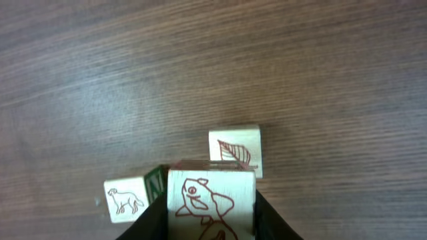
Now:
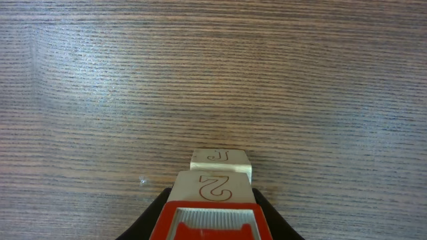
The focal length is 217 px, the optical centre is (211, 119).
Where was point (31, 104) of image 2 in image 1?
[21, 159]
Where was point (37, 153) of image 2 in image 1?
[29, 192]
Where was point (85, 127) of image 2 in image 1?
[55, 169]
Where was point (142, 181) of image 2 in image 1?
[97, 201]
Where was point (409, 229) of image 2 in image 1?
[322, 210]
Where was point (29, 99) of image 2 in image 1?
[19, 156]
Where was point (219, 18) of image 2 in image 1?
[122, 72]
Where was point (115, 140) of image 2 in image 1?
[75, 174]
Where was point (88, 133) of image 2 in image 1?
[58, 173]
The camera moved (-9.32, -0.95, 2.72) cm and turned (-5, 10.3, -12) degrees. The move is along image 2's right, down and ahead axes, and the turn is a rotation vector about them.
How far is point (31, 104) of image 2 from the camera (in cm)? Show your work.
Same point in image 1: (21, 159)
Lens distortion: small
Without the rotation = (21, 159) rotated by (5, -10.3, 12) degrees = (-64, 93)
Parallax in x = -64 - 31 = -95 px
Pixels from centre = -64 - 211 = -275 px
Depth = (focal length * move right - pixels from centre * move ahead) / parallax = (217 * (-9.32) - (-275) * 2.72) / (-95) = (-2022.44 - (-748)) / (-95) = -1274.44 / (-95) = 13.4 cm
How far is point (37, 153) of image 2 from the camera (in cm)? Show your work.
Same point in image 1: (29, 192)
Lens distortion: small
Without the rotation = (29, 192) rotated by (5, -10.3, 12) degrees = (-57, 133)
Parallax in x = -57 - 37 = -94 px
Pixels from centre = -57 - 211 = -268 px
Depth = (focal length * move right - pixels from centre * move ahead) / parallax = (217 * (-9.32) - (-268) * 2.72) / (-94) = (-2022.44 - (-728.96)) / (-94) = -1293.48 / (-94) = 13.8 cm
